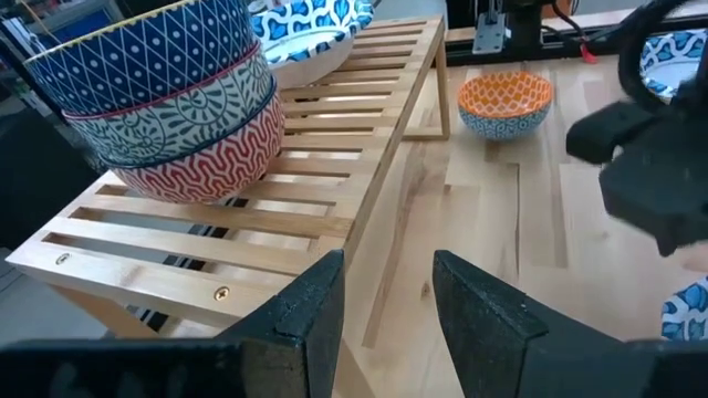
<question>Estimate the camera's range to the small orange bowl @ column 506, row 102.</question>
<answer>516 mm.</answer>
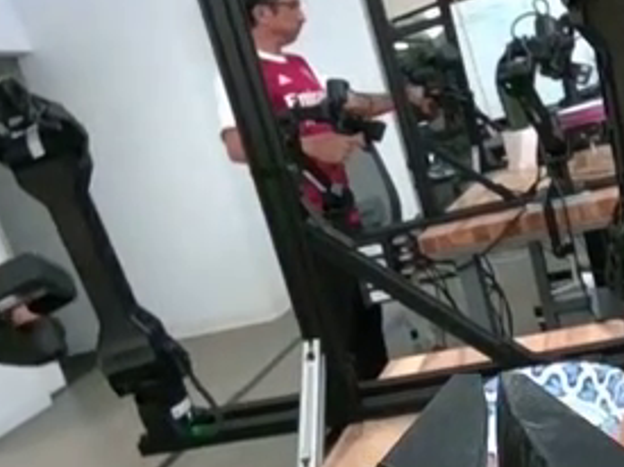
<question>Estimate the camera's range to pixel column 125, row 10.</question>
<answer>4315 mm.</answer>
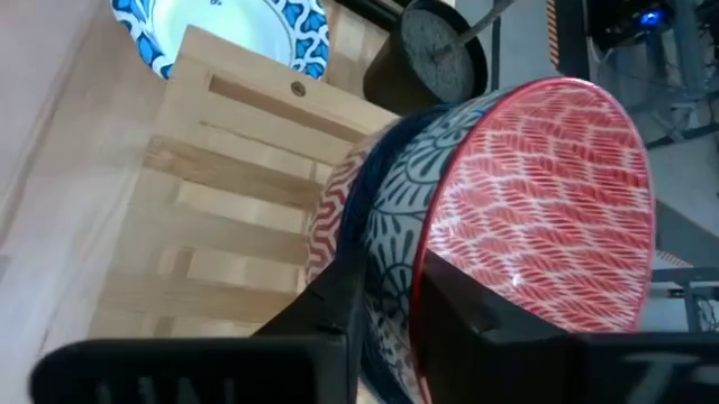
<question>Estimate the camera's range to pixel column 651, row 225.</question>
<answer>145 mm.</answer>
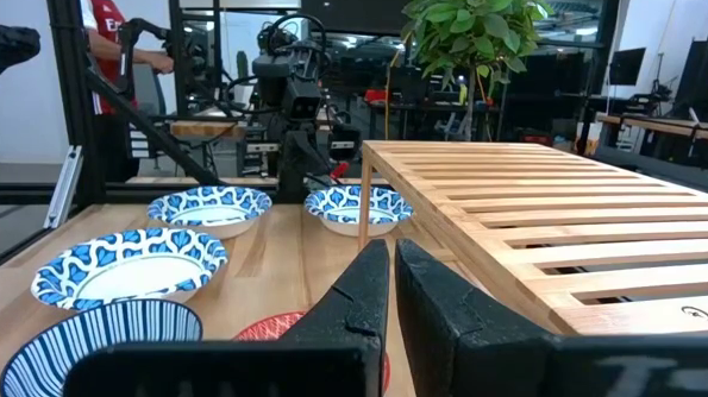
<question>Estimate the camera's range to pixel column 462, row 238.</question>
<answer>215 mm.</answer>
